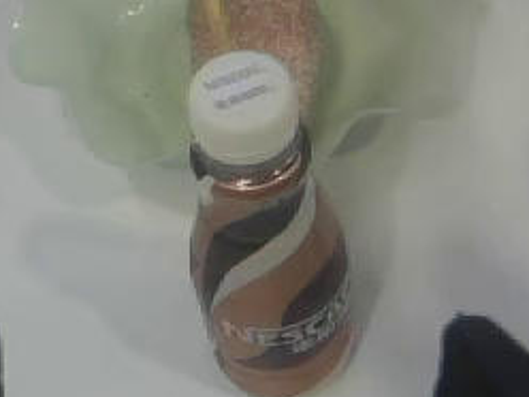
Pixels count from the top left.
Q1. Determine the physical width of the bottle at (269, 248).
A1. I'd say 1.8 inches.

